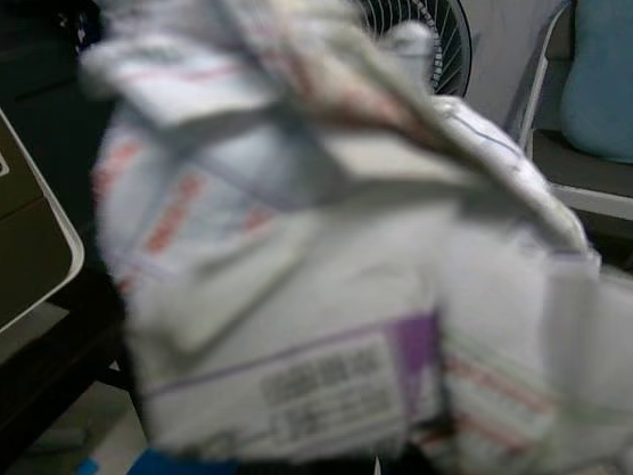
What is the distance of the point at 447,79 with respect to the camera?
21.10 inches

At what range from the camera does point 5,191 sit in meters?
0.385

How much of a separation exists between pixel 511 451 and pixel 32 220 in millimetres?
449

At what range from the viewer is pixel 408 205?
5.7 centimetres

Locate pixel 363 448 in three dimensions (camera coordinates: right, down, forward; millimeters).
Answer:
(6, 25, 54)

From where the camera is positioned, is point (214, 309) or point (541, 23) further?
point (541, 23)

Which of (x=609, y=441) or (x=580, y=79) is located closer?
(x=609, y=441)

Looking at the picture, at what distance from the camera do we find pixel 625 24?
2.939 ft

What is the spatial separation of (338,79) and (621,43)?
1.112 m

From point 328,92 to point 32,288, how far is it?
44.3cm

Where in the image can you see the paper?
(335, 253)

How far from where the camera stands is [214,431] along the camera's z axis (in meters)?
0.055

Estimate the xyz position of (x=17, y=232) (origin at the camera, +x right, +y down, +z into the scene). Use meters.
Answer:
(-0.255, -0.004, 0.395)

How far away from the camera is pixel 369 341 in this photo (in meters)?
0.054

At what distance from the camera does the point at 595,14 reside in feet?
3.000

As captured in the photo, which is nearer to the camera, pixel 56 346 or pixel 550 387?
pixel 550 387

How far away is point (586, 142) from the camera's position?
951 millimetres

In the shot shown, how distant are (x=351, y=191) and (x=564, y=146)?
109.3 cm
